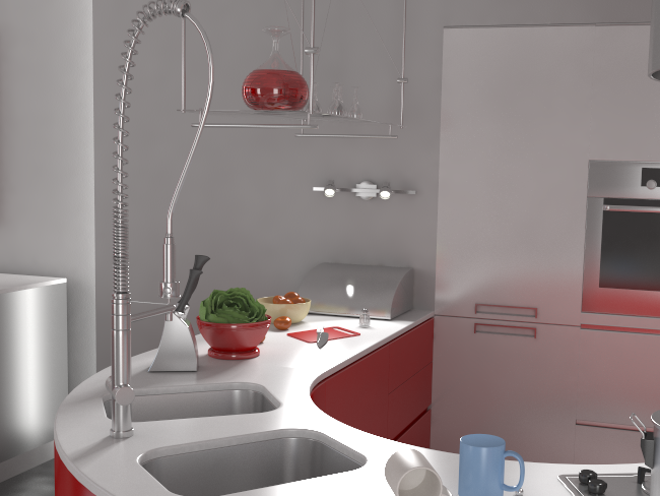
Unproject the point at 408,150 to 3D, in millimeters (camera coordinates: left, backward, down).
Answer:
(-325, -3702, -399)

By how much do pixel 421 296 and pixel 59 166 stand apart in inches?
79.6

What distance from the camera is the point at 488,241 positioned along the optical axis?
3.61 m

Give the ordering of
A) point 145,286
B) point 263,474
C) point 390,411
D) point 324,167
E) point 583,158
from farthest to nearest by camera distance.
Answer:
point 145,286
point 324,167
point 583,158
point 390,411
point 263,474

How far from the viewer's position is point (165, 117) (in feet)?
13.5

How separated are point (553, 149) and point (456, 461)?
77.3 inches

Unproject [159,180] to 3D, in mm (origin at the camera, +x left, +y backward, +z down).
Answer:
(766, -4149, -304)

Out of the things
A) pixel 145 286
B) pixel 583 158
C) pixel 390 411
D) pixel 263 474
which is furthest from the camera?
pixel 145 286

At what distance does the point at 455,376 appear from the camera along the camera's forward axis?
3.70 meters

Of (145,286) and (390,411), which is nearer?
(390,411)

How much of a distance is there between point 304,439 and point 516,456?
0.63 m

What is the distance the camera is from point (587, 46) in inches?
134

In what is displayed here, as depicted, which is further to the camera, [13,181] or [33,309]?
[13,181]

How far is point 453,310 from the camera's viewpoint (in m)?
3.69

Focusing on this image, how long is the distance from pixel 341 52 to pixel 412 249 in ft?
2.86

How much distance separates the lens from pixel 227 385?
246cm

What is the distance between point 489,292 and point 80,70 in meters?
2.30

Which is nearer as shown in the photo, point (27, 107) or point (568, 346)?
point (568, 346)

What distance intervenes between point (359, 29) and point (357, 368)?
156 cm

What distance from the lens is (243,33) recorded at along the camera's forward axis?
12.9ft

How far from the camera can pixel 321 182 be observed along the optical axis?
3.86 meters

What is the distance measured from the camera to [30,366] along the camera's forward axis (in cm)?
434

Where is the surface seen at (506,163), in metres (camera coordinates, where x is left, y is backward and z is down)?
(-0.70, -3.56, -0.34)
